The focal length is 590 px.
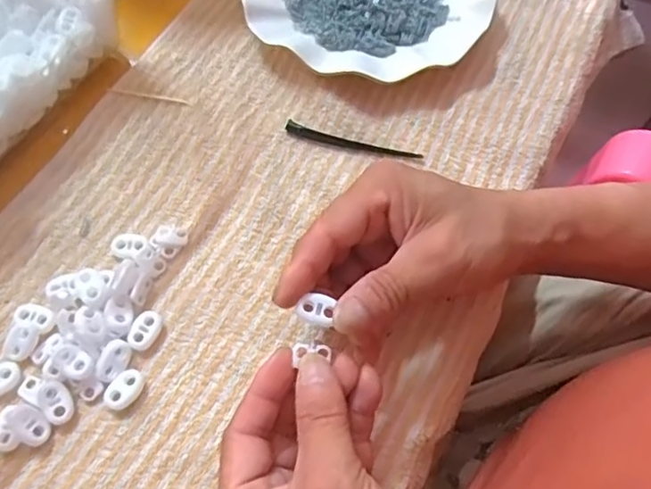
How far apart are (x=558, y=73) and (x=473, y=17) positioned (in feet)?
0.24

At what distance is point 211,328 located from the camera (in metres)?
0.33

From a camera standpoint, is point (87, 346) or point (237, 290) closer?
point (87, 346)

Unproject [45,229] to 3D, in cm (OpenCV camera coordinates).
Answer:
(-16.6, -0.9, 35.0)

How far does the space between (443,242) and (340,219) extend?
0.165 ft

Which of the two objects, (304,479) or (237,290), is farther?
(237,290)

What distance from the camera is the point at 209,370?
32.2cm

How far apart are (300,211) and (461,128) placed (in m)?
0.12

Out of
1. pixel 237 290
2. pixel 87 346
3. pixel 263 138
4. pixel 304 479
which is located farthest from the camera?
pixel 263 138

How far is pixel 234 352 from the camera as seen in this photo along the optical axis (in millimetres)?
327

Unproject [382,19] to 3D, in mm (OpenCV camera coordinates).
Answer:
(40, -159, 416)

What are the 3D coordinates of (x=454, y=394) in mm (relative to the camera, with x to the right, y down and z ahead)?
(72, 84, 332)

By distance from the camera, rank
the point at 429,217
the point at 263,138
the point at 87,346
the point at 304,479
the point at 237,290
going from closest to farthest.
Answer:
the point at 304,479, the point at 429,217, the point at 87,346, the point at 237,290, the point at 263,138

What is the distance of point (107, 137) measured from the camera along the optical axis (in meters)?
0.38

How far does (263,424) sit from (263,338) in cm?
7.3

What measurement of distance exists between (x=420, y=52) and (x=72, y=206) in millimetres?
253

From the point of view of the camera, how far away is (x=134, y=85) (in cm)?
39.8

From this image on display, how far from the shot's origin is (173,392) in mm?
316

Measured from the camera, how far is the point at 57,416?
302 millimetres

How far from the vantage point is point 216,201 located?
14.38 inches

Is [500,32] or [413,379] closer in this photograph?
[413,379]

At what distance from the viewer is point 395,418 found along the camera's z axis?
315 millimetres

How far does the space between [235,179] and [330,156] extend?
6.3 centimetres
